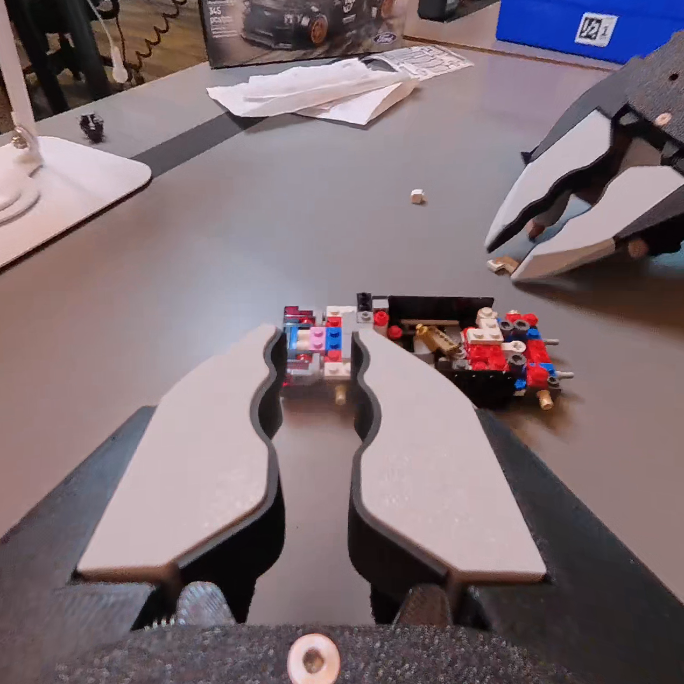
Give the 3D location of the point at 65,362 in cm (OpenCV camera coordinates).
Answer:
(-15.1, 1.3, 22.9)

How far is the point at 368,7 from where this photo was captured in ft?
1.90

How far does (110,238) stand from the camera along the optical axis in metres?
0.31

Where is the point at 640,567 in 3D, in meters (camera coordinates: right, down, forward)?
(0.044, 0.034, 0.065)

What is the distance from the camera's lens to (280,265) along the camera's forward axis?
0.29 meters

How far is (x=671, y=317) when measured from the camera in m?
0.27

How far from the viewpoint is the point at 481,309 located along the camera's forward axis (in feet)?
0.78

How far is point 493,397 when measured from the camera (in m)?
0.21

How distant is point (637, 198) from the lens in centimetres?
24.5

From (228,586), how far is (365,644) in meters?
0.03

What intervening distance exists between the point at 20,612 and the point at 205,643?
0.03 m

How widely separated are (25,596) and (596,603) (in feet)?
0.25

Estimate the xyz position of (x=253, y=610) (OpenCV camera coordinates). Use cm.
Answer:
(-3.3, 9.8, 15.1)

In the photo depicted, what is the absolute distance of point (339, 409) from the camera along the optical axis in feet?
0.70

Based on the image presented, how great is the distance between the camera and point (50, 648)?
0.05 meters
